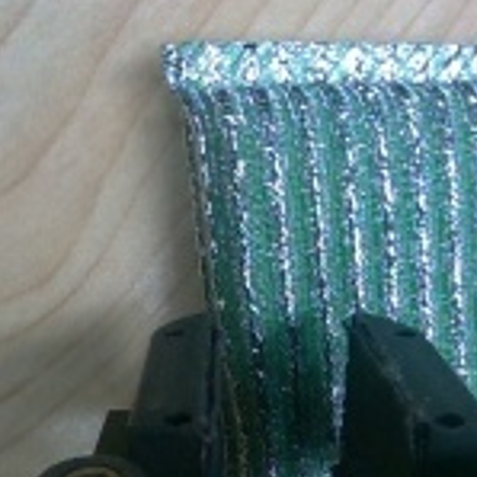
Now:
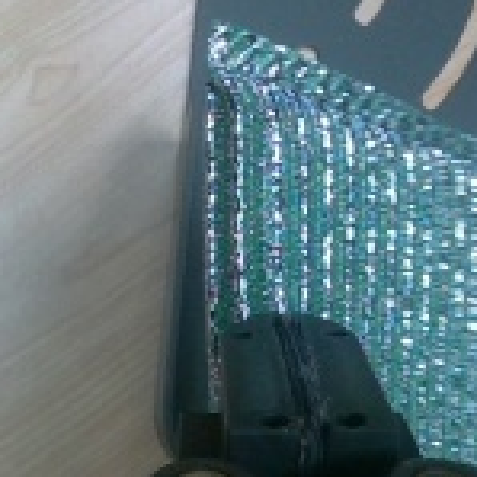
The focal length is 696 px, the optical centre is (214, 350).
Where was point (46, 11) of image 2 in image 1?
out of view
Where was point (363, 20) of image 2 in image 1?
out of view
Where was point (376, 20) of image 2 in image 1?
out of view
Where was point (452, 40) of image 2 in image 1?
out of view
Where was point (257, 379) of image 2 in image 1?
on the gripper
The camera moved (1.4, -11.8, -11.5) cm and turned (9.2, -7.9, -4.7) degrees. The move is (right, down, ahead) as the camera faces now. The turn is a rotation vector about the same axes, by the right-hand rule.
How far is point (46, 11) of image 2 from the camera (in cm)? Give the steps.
In image 1: out of view, so can't triangulate
Depth ≈ 24.4 cm
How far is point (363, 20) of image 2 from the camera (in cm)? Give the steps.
In image 1: out of view, so can't triangulate
Depth ≈ 26.1 cm
